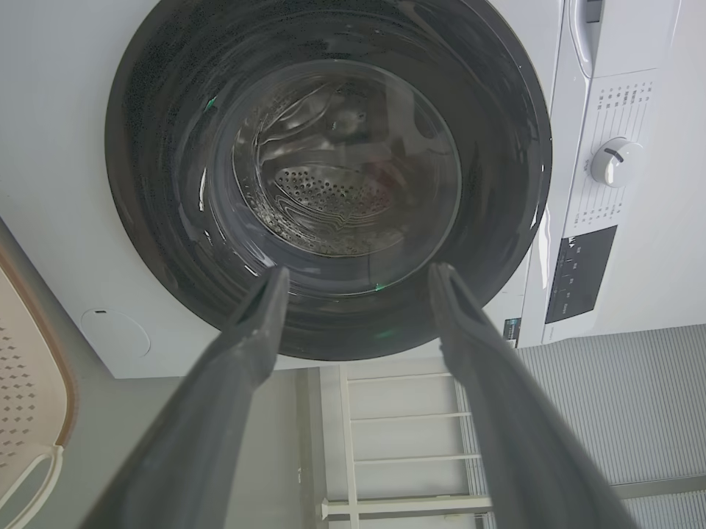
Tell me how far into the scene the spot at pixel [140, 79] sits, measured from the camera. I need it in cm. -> 36
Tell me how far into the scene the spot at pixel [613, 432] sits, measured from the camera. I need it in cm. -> 174
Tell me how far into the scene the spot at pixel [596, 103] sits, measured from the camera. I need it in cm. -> 38
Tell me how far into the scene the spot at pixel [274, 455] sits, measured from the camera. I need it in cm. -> 151
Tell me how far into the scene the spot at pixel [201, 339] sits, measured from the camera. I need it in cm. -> 60
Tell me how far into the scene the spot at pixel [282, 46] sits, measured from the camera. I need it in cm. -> 36
